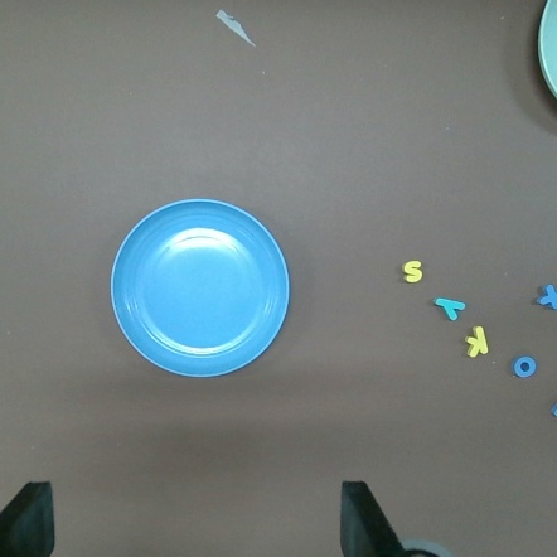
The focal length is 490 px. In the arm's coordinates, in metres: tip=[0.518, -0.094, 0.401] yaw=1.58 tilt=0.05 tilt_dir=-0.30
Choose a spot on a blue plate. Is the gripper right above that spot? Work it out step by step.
Blue plate: pixel (198, 277)
Where the gripper would land: (225, 316)
Offset right in the picture ≈ -0.031 m
Offset up in the picture ≈ 0.044 m
Picture right, in the arm's axes = (cos(yaw), sin(yaw)) = (cos(1.58), sin(1.58)) = (-0.009, 1.000)
Picture up, in the arm's axes = (-sin(yaw), cos(yaw)) = (-1.000, -0.009)
Move = offset right × picture right + offset up × picture up = -0.031 × (-0.009, 1.000) + 0.044 × (-1.000, -0.009) = (-0.044, -0.031) m
Target = tip + move = (0.518, -0.094) + (-0.044, -0.031) = (0.474, -0.125) m
Length of the move = √((-0.044)² + (-0.031)²) = 0.054 m
Lined up (within 0.02 m)? 0.054 ≥ 0.02, so no
